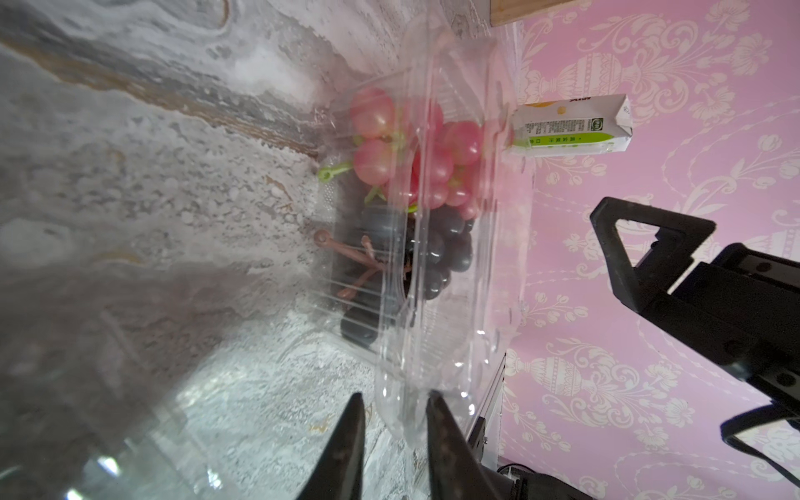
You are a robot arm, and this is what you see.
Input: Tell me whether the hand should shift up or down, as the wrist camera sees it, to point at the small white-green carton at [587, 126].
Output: Up
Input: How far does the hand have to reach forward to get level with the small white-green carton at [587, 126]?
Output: 25 centimeters
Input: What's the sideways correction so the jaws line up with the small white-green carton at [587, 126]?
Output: Right by 20 centimeters
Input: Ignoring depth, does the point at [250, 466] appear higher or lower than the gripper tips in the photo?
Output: Lower
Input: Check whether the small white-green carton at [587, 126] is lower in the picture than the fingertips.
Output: No
